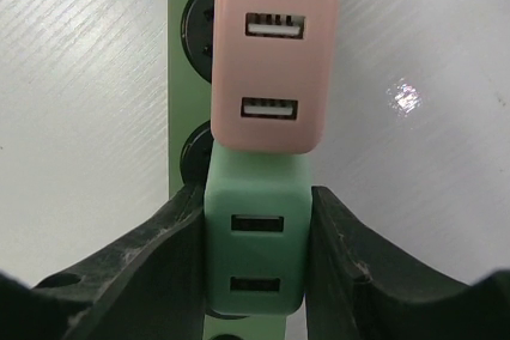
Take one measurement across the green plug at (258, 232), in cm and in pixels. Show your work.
Physical size ≈ 2.5 cm
Endpoints: (205, 227), (308, 237)
Size in the image = √((308 − 205)² + (237 − 227)²) = 103 px
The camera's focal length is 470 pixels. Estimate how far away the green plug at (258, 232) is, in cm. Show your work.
Distance = focal length × physical size / size in the image = 470 × 2.5 / 103 = 11.4 cm
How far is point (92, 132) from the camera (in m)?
0.178
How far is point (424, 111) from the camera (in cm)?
17.4
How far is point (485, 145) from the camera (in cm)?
17.8
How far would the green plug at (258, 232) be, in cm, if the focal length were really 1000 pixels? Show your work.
Distance = focal length × physical size / size in the image = 1000 × 2.5 / 103 = 24.3 cm
